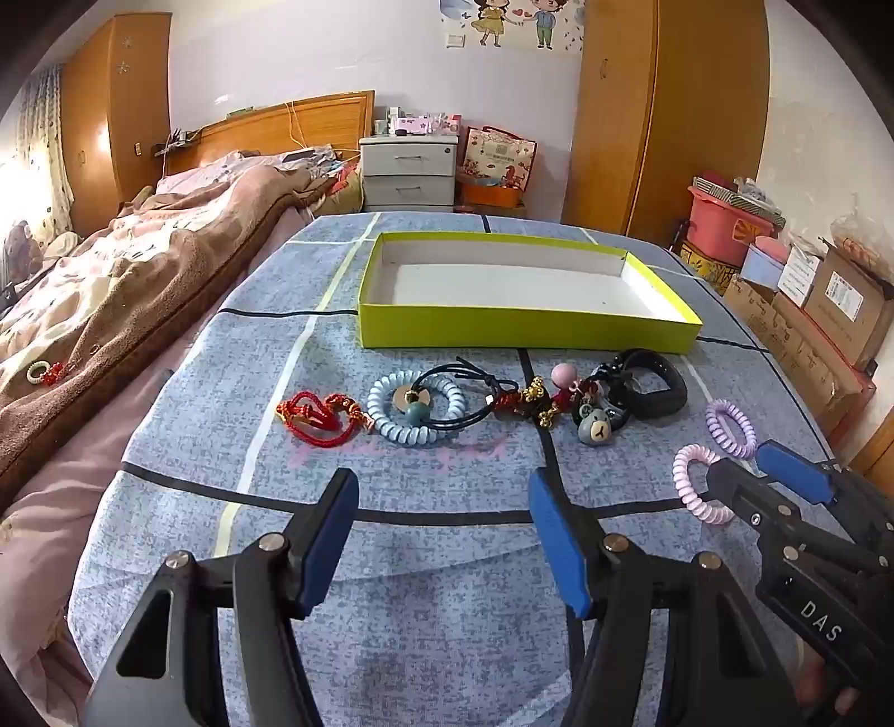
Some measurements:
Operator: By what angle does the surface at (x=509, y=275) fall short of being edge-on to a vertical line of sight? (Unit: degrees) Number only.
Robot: 89
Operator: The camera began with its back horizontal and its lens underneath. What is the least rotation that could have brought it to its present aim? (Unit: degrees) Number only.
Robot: 50
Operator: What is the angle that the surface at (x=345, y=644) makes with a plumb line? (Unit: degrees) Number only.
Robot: 90
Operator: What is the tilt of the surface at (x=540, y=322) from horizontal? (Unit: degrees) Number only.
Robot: 89
